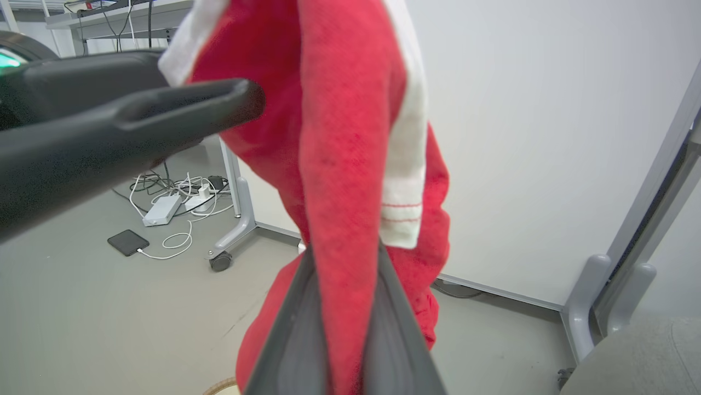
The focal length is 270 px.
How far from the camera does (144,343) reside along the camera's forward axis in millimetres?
630

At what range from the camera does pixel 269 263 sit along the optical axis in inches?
34.21

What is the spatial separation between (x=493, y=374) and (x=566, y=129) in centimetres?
52.1

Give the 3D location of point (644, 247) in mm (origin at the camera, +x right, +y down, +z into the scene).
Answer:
(587, 101, 498)

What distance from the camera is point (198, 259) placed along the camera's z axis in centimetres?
89.0

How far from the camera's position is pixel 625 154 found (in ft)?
1.475

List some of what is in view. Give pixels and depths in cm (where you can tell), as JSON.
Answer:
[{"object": "dark phone", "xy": [127, 241], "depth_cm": 98.0}, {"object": "red cloth", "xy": [339, 164]}]

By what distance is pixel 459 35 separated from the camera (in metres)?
0.477

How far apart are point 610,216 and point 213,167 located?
5.982ft

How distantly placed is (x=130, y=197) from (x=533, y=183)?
1.596 metres

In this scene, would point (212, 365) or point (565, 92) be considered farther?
point (212, 365)

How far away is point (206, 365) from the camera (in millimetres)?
584

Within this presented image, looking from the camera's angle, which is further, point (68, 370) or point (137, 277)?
point (137, 277)

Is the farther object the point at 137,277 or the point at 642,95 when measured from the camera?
the point at 137,277

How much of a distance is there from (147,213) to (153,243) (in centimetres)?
24.5

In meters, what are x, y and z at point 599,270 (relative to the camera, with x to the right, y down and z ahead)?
(0.535, 0.159, 0.547)

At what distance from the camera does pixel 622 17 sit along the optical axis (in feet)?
1.234

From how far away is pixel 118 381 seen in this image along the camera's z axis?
54.8 centimetres
